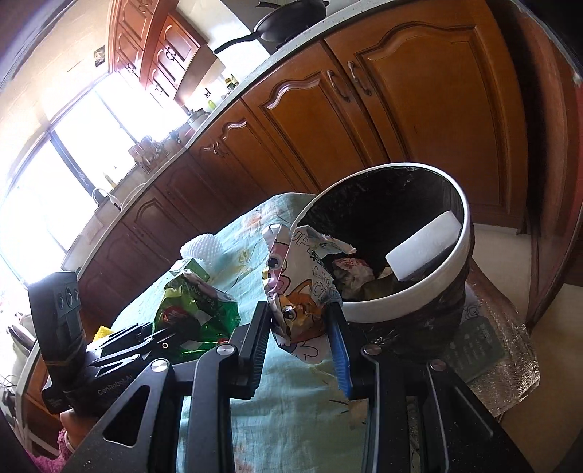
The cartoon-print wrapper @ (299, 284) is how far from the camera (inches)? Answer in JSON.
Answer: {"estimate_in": 4.4}
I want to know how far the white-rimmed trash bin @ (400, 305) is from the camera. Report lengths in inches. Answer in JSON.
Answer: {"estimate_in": 5.8}
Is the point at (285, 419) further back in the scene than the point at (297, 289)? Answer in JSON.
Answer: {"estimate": true}
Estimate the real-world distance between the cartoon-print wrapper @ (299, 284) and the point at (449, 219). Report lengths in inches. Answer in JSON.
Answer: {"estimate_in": 6.0}
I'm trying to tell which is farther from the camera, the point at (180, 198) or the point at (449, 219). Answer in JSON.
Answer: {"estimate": "point at (180, 198)"}
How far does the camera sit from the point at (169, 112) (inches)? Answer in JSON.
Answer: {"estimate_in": 65.7}
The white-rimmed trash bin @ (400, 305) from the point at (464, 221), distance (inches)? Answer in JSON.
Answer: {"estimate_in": 3.4}
